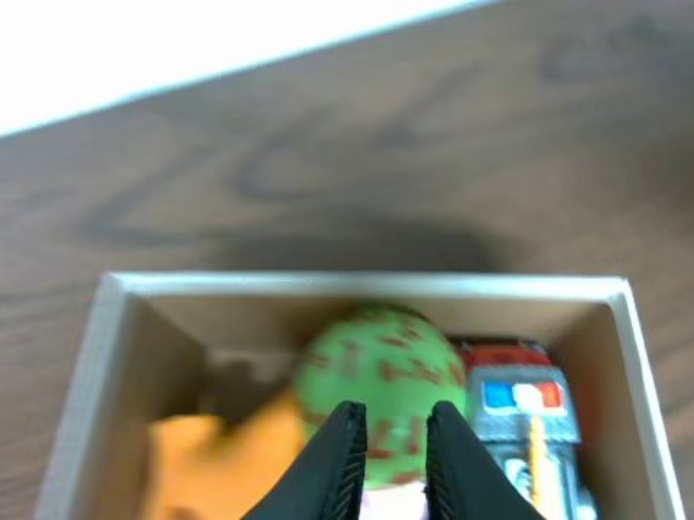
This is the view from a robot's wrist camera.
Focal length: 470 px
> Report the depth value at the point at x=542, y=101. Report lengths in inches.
12.9
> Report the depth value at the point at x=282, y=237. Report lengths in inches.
11.6
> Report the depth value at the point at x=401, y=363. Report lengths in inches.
6.2
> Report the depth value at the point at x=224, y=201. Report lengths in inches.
12.2
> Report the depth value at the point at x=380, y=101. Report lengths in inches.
13.3
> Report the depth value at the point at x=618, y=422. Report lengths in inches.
6.1
